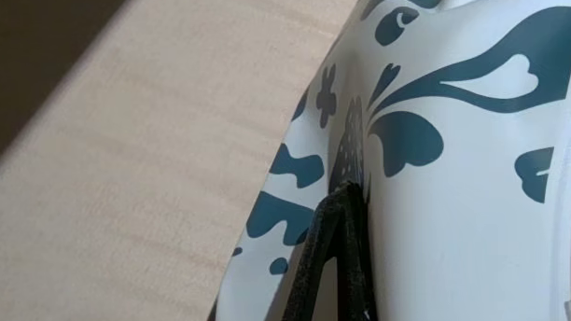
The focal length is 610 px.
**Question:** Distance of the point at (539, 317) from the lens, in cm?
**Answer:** 7.6 cm.

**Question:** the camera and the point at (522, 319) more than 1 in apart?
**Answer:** Yes.

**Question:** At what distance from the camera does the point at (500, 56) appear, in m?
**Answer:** 0.104 m.

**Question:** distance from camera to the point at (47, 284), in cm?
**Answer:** 15.9 cm.

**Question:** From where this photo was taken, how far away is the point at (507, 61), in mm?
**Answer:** 103 mm.

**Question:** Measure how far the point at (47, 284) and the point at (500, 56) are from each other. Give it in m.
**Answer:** 0.124 m.

